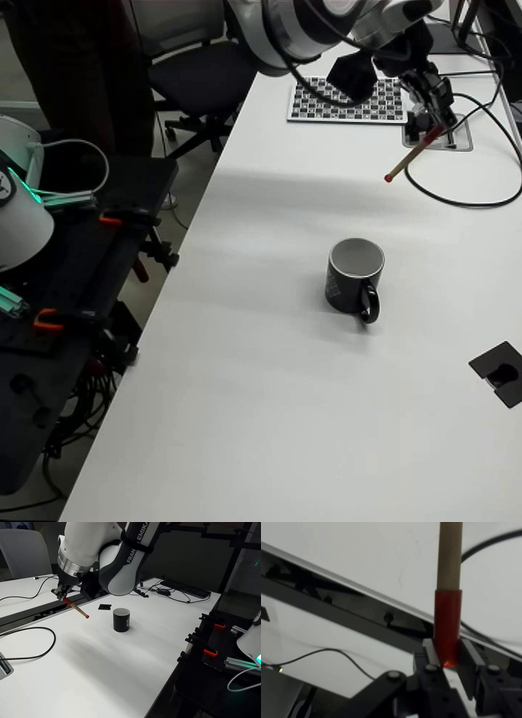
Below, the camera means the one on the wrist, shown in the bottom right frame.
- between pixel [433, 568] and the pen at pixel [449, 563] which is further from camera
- pixel [433, 568]
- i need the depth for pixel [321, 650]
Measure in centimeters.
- 74.4 cm
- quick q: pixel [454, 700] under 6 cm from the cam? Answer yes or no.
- no
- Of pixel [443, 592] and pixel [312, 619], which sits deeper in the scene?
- pixel [312, 619]
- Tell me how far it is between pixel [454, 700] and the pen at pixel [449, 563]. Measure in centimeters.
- 9.7 cm
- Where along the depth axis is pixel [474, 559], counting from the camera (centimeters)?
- 35.3 cm
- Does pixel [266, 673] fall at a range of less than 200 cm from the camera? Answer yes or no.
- yes
